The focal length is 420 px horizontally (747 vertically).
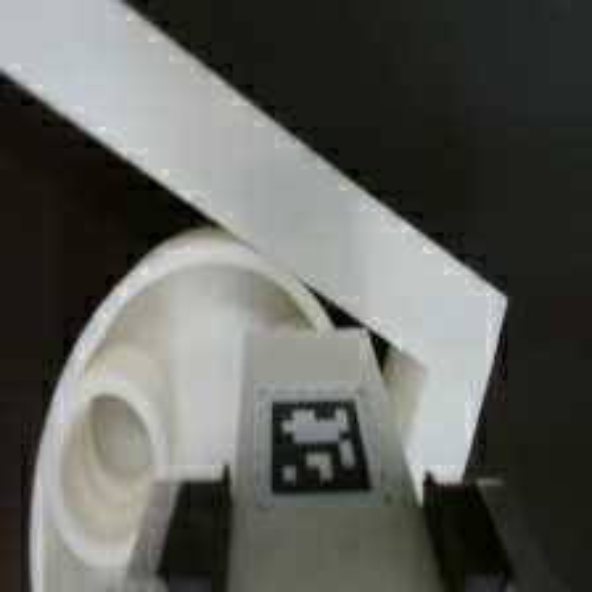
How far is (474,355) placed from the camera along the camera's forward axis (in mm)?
133

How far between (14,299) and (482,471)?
17.8cm

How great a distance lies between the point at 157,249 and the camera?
0.121m

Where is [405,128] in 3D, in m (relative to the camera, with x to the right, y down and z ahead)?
(0.038, -0.033, 0.150)

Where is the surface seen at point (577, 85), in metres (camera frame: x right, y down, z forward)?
(0.104, -0.043, 0.157)

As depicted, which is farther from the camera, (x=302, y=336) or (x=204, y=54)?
(x=204, y=54)

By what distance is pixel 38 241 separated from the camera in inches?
5.47

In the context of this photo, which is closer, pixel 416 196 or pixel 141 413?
pixel 141 413

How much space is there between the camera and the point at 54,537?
0.124 m

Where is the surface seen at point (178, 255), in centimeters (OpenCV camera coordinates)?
(-3.4, -0.6, 11.6)

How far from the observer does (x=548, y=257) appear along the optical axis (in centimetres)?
16.4

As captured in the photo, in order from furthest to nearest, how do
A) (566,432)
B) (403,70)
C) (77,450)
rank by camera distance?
(566,432), (403,70), (77,450)

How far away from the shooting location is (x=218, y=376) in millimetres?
143

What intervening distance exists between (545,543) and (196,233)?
0.163 m

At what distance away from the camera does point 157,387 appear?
0.127 metres

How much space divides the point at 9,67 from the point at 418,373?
0.125 metres

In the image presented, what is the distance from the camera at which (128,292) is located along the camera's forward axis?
0.116 m

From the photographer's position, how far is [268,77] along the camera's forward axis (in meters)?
0.142

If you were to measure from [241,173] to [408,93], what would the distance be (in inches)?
2.65

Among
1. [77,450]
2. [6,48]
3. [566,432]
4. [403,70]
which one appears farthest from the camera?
[566,432]

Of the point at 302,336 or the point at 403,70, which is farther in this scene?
the point at 403,70

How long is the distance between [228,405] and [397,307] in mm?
61

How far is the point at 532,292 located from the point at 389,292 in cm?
7.4
